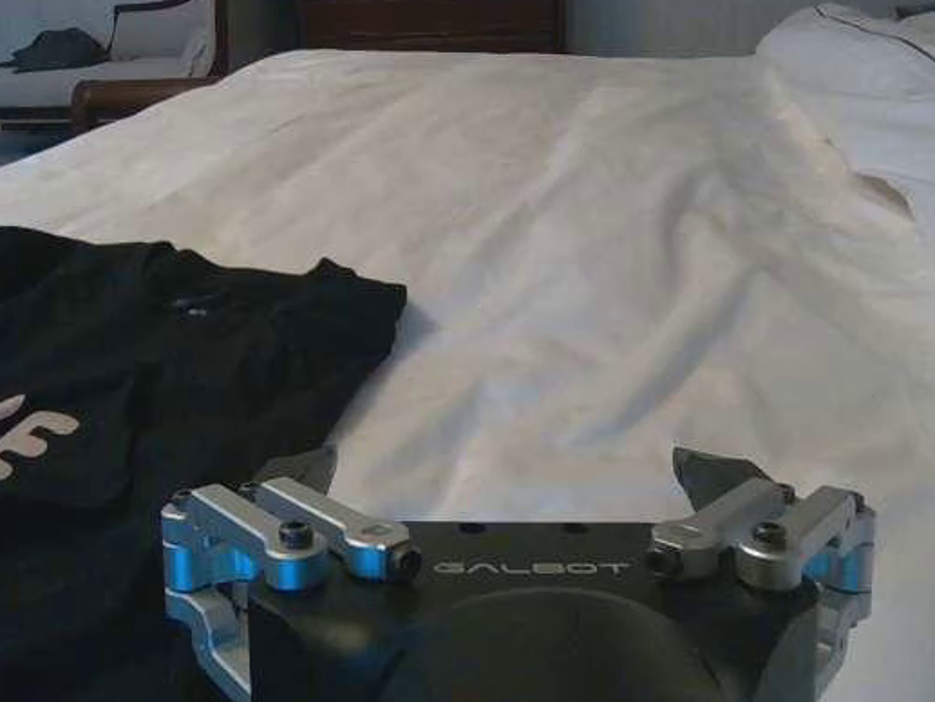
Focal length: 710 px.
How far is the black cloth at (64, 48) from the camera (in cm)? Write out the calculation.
True size ≈ 41.9 cm
Endpoints: (14, 53), (102, 45)
Size in the image = sqrt((102 - 14)^2 + (53 - 45)^2) = 88 px
Distance = focal length * true size / size in the image = 710 * 41.9 / 88 = 338.1 cm
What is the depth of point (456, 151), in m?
0.81
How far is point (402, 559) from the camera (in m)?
0.12
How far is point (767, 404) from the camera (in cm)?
38.5
